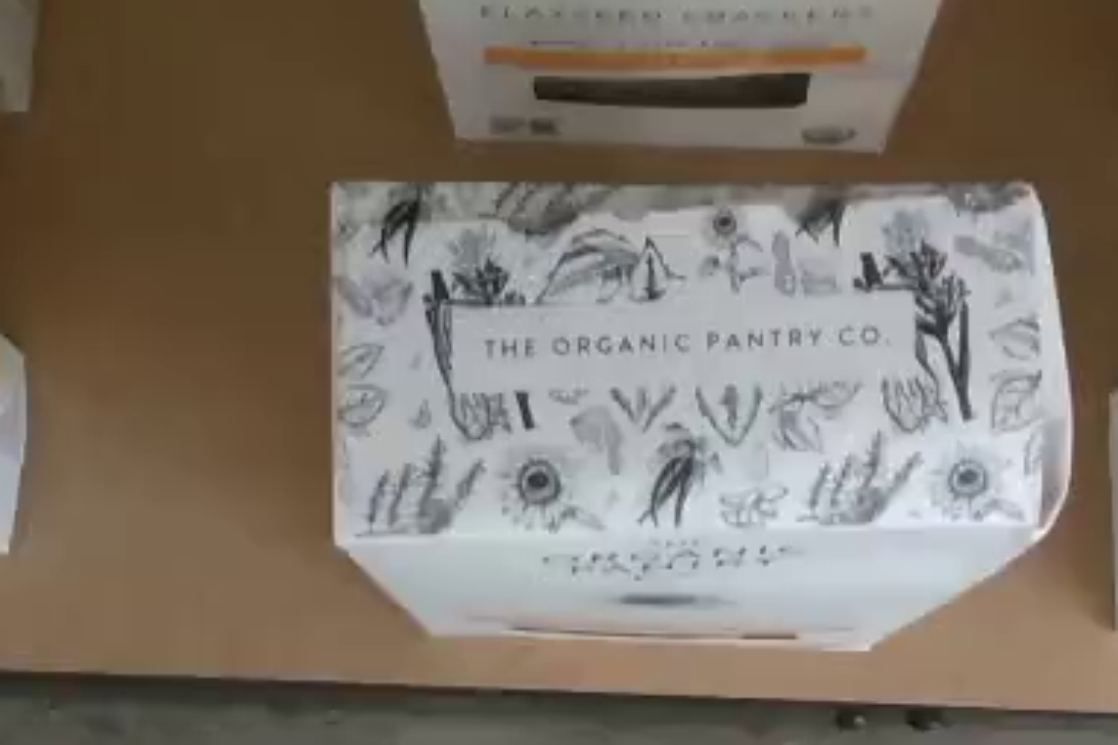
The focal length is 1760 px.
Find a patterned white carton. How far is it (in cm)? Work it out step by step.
Pixel: (647, 412)
Opposite edges: (334, 413), (1068, 417)
Span in pixels = √((1068 - 334)² + (417 - 413)²) = 734 px
True span ≈ 12.2 cm
Distance from the camera = focal length · true span / span in pixels = 1760 · 12.2 / 734 = 29.3 cm
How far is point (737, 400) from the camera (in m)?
0.294
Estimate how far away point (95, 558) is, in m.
0.490
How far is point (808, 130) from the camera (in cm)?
47.8
